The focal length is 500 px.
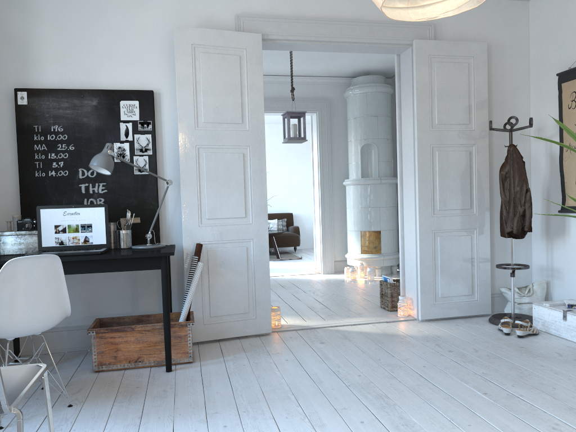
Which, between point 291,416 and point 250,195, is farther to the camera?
point 250,195

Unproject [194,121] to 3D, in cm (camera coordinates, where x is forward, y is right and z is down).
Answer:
(367, -69, -76)

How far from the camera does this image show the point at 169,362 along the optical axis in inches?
123

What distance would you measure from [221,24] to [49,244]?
2.06 m

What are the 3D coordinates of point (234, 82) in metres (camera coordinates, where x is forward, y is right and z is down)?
(3.78, -0.40, -1.08)

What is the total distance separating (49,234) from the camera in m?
3.29

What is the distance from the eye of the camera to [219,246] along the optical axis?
12.4ft

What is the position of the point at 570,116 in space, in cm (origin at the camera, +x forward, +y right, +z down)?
(394, 223, -86)

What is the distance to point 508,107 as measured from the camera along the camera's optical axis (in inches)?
173

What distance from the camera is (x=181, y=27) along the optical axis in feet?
11.9

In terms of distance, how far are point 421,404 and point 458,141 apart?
246 centimetres

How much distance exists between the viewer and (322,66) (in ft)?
21.4

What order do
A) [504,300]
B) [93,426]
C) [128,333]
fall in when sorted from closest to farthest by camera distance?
1. [93,426]
2. [128,333]
3. [504,300]

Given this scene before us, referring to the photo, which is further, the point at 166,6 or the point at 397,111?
the point at 397,111

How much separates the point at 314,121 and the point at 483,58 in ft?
10.7

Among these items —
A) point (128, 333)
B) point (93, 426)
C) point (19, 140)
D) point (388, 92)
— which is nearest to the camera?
point (93, 426)

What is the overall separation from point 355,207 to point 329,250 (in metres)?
0.77

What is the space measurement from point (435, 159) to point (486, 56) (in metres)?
0.99

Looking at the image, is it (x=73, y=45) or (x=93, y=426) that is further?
(x=73, y=45)

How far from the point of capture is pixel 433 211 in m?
4.19

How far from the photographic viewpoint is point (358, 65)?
654 centimetres

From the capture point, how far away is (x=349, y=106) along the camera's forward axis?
6.93 meters

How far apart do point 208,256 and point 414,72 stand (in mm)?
2256
